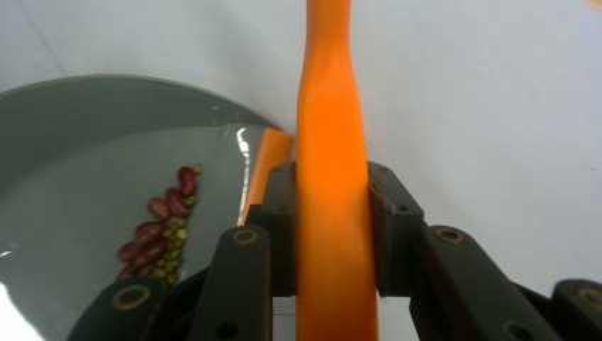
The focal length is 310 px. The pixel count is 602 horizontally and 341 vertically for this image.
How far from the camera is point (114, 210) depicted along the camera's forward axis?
0.510ft

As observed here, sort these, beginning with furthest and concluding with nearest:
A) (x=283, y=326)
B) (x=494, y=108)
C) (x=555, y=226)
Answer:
(x=494, y=108) → (x=555, y=226) → (x=283, y=326)

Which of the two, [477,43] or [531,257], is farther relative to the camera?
[477,43]

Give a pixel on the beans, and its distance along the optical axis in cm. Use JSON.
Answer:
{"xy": [161, 229], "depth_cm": 14.5}

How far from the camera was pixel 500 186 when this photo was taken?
0.540ft

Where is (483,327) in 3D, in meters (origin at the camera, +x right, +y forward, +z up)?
(0.028, 0.046, -0.024)

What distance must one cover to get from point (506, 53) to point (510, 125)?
0.169ft

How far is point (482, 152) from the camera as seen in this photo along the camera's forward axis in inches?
6.72

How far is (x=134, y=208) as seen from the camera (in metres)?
0.156

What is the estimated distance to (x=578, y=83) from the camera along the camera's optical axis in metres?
0.187

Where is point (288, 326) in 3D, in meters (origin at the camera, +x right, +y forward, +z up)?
(-0.005, 0.133, -0.068)

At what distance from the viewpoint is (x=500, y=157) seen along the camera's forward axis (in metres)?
0.170

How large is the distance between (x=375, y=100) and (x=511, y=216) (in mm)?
95

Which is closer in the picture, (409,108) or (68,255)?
(68,255)

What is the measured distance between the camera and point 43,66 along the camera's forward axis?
0.181 m

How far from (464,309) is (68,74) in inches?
8.76

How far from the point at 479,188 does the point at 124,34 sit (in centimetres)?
22.6

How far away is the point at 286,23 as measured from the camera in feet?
0.639
